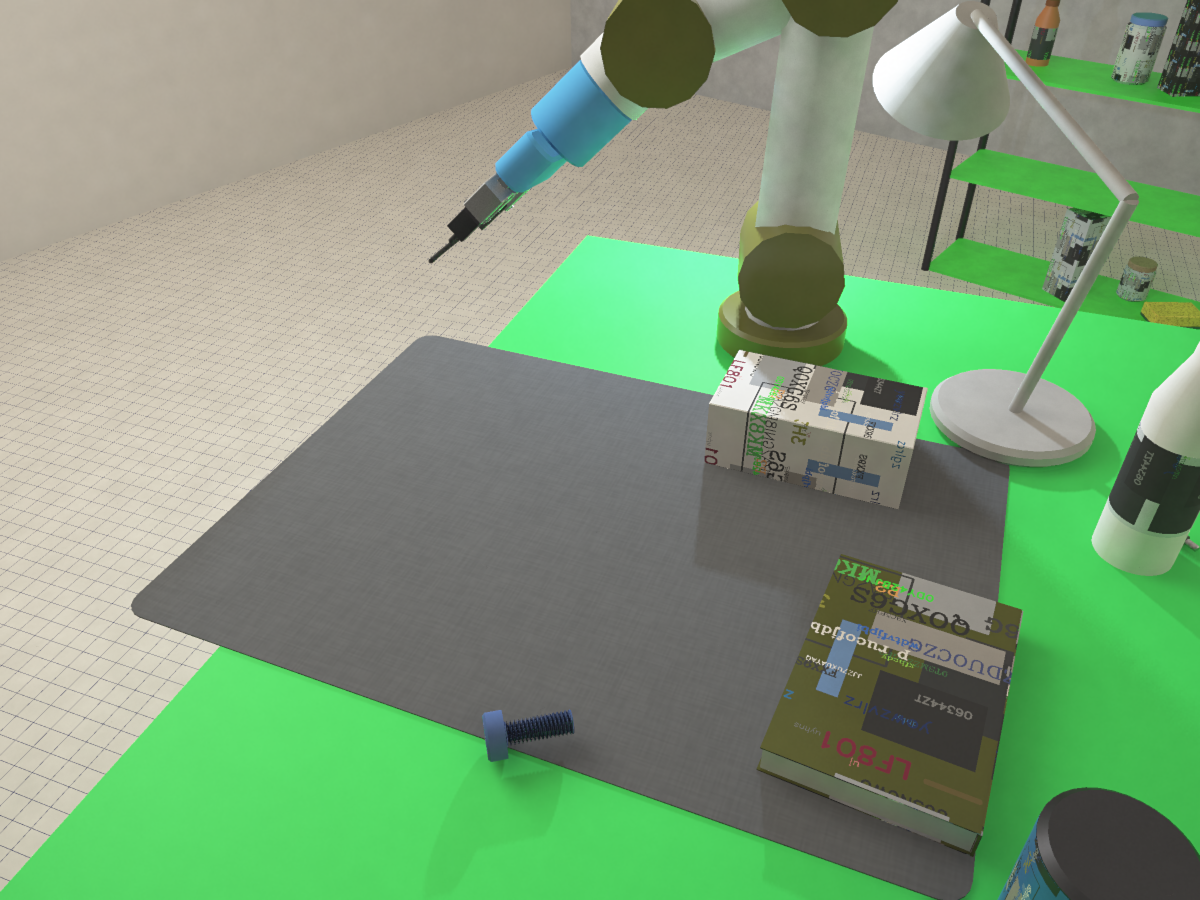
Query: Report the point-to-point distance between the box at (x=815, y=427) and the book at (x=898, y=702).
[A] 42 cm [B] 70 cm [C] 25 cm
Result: C
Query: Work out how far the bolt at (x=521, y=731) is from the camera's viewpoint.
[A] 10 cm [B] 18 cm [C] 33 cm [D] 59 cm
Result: D
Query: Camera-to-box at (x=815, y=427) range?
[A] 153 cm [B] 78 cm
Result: B
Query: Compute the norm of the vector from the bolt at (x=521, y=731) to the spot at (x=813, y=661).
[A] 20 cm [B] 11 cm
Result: A
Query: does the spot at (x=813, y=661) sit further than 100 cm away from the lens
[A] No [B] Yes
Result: A
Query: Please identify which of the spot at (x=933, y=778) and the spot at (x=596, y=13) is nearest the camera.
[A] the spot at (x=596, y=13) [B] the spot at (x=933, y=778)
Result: B
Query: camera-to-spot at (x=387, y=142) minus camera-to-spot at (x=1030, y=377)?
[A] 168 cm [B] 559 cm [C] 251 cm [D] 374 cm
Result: C
